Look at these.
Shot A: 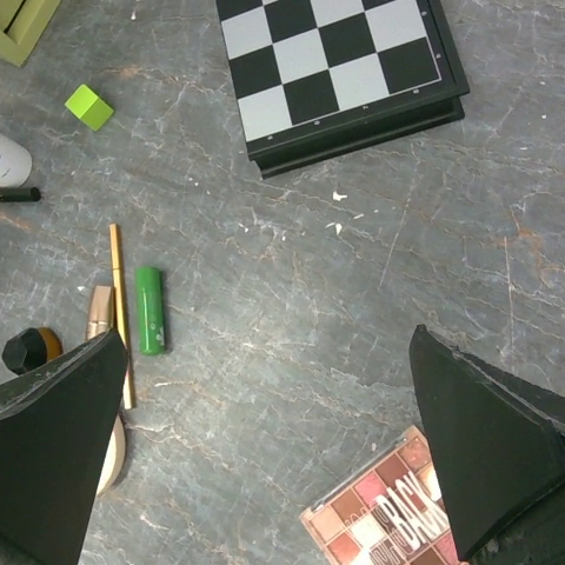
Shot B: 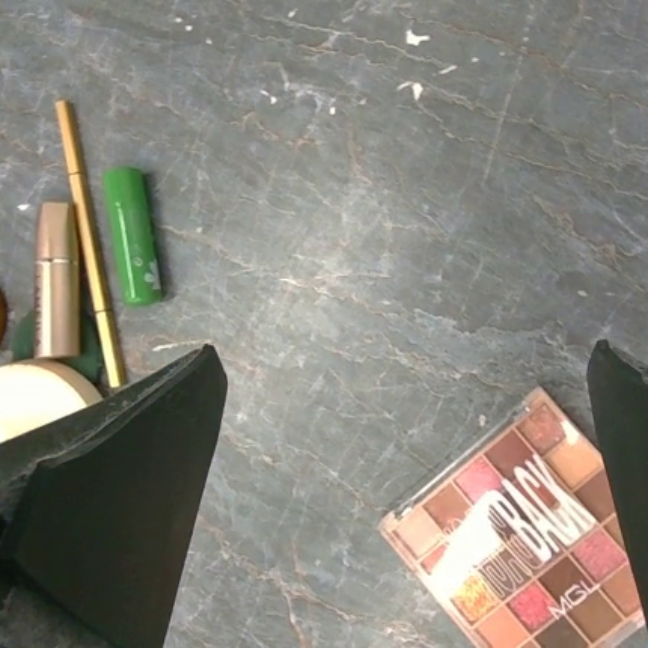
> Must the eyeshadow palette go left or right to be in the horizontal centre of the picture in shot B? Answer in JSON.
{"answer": "left"}
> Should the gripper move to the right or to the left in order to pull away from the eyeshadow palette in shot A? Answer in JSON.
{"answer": "left"}
